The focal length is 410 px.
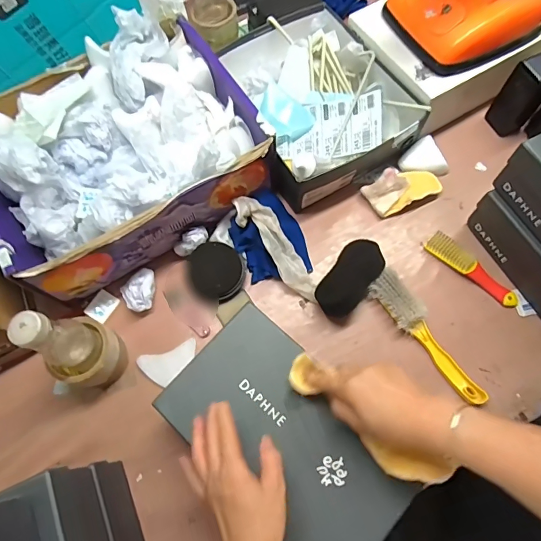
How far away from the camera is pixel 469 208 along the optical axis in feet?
2.264

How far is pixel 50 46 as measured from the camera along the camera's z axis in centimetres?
62.4

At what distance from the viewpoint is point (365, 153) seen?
2.258ft

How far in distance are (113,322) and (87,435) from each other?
6.54 inches

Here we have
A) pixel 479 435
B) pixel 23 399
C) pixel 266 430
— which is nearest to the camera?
pixel 479 435

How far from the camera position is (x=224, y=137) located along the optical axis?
58.2 centimetres

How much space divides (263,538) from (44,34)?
0.716 metres

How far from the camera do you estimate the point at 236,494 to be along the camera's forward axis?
0.376m

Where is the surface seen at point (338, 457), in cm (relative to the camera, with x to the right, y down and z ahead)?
(8.0, 21.9, 48.0)

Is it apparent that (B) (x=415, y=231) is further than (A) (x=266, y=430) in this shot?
Yes

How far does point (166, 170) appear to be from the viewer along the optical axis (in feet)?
2.054

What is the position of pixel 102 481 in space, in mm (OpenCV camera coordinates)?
(-204, 256, 500)

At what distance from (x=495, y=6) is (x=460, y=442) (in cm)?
60.3

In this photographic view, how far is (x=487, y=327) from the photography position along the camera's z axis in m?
0.620

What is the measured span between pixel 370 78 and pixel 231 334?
20.43 inches

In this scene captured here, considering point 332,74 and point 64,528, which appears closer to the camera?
point 64,528

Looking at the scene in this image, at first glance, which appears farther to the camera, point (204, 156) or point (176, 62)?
point (176, 62)

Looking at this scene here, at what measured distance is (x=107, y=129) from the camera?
0.642 meters

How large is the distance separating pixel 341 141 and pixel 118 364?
0.515m

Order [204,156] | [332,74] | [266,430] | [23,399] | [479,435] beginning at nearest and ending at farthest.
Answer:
[479,435], [266,430], [204,156], [23,399], [332,74]

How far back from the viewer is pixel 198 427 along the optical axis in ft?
1.483

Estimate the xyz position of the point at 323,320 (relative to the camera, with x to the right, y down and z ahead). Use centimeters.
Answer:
(8.2, 7.7, 64.0)

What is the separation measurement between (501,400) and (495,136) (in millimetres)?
464
